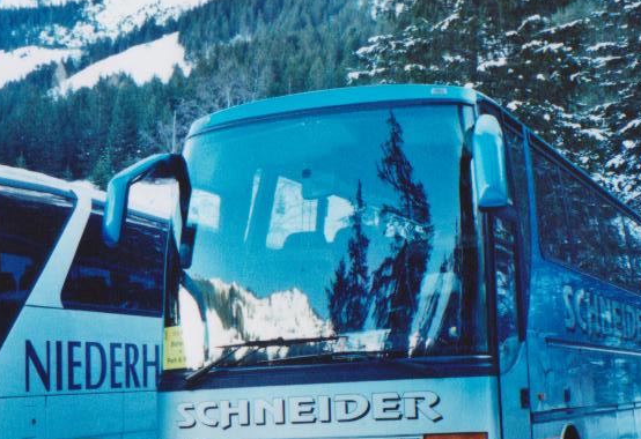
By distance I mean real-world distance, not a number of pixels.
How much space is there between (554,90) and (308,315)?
21.1m

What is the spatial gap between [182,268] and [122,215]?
1.91 ft

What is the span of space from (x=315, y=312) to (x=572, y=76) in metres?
21.5

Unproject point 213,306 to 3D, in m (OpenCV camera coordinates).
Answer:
(-0.70, 0.57, 7.26)

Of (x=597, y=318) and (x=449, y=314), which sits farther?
(x=597, y=318)

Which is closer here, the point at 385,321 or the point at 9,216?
the point at 385,321

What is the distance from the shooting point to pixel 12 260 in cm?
860

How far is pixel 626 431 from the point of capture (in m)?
10.9

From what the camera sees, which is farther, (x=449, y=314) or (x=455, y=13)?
(x=455, y=13)

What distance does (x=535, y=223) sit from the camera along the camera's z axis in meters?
8.49

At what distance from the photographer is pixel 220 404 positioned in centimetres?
720

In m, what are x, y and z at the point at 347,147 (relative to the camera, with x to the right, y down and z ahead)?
(0.19, -0.49, 7.50)

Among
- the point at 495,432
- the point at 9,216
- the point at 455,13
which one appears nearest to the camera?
the point at 495,432

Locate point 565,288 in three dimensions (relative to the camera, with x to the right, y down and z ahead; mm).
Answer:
(2014, 566, 8995)

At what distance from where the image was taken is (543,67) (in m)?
26.8

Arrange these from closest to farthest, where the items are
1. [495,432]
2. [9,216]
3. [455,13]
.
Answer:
[495,432]
[9,216]
[455,13]

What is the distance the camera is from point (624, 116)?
30.0m

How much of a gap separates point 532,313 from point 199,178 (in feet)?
8.39

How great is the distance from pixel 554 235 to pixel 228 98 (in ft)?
190

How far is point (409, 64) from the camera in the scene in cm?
2786

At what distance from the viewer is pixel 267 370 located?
7100 millimetres

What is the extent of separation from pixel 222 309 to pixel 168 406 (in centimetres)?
78

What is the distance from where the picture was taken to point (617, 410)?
34.7ft
